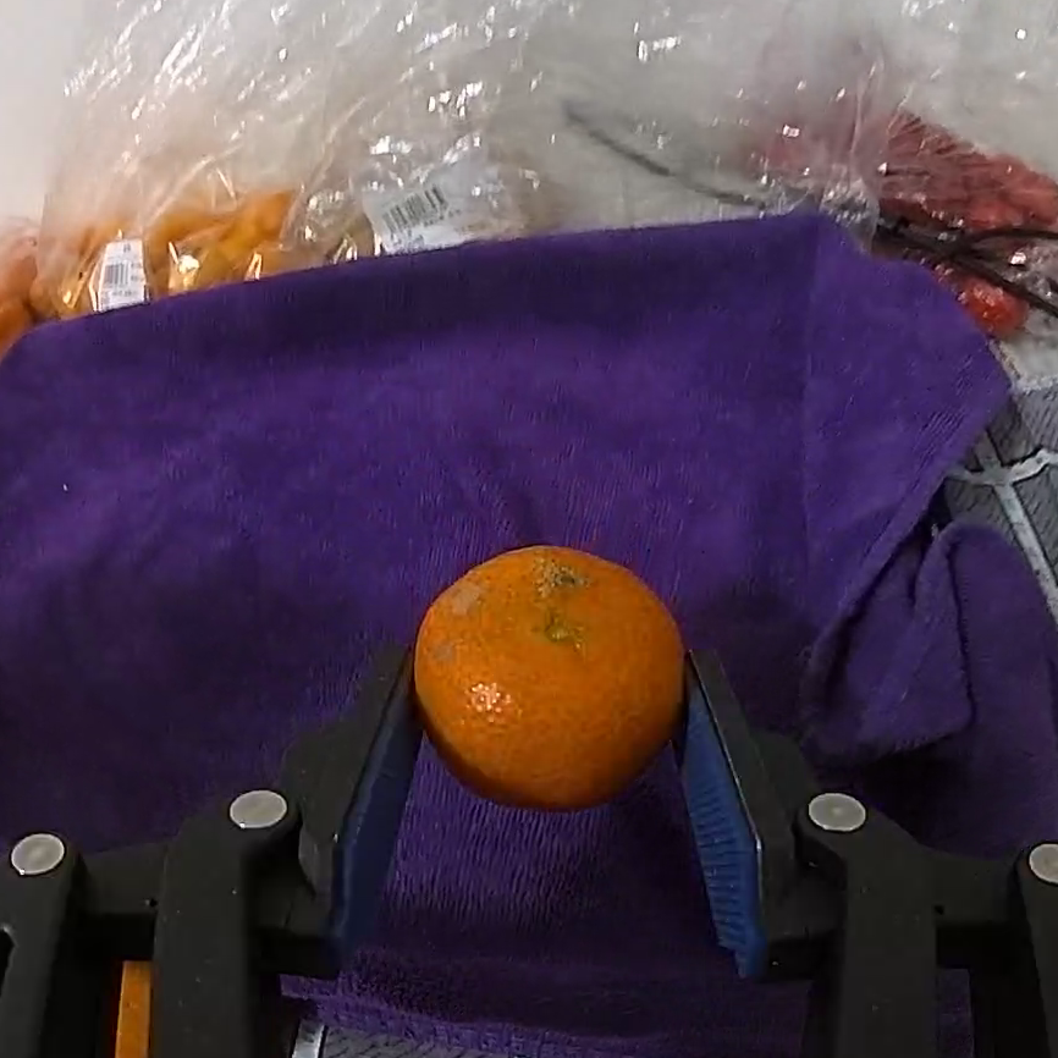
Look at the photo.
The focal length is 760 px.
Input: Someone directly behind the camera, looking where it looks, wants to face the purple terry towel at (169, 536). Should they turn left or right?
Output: left
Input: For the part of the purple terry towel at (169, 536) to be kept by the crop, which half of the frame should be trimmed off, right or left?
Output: right
